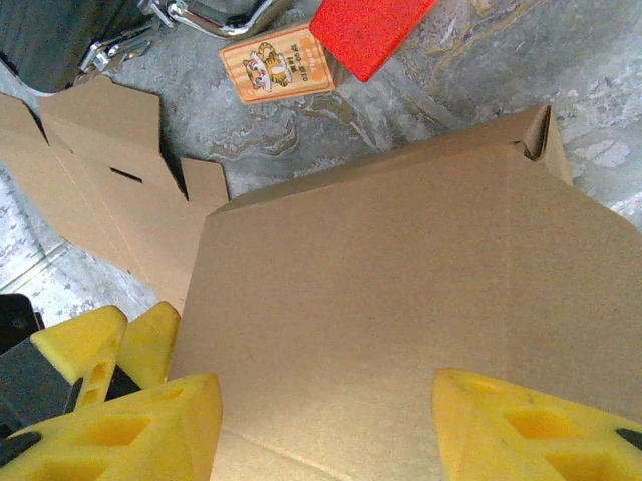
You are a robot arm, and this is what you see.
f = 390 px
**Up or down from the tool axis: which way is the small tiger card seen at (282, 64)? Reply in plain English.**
For pointing at the small tiger card seen at (282, 64), the required vertical shift in the tool frame is up.

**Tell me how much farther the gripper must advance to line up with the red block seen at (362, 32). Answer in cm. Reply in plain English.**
The axial distance from the jaws to the red block seen at (362, 32) is 8.4 centimeters.

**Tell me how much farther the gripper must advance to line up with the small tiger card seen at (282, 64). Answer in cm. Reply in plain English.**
The axial distance from the jaws to the small tiger card seen at (282, 64) is 12.6 centimeters.

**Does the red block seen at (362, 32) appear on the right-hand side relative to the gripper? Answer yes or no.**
yes

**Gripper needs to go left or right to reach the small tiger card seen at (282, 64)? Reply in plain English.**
For alignment with the small tiger card seen at (282, 64), the direction of travel is left.

